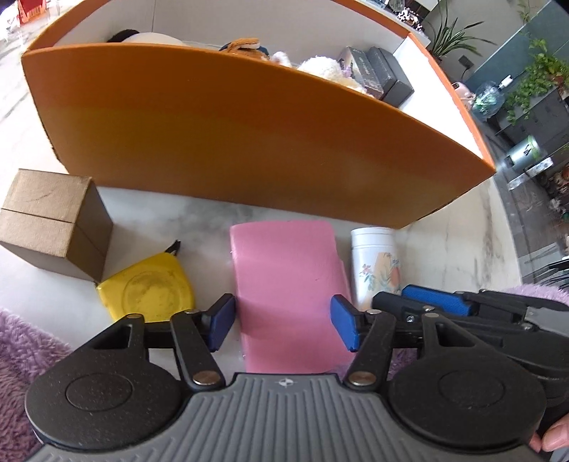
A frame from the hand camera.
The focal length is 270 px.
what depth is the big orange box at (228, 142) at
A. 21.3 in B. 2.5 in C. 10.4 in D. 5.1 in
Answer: D. 5.1 in
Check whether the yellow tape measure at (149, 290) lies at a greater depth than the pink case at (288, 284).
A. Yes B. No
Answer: B. No
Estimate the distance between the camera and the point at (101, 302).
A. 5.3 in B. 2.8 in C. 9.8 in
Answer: A. 5.3 in
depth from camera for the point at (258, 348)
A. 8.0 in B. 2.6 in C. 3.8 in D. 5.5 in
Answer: D. 5.5 in
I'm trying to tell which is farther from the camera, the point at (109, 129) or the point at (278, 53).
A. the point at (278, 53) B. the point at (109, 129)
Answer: A. the point at (278, 53)
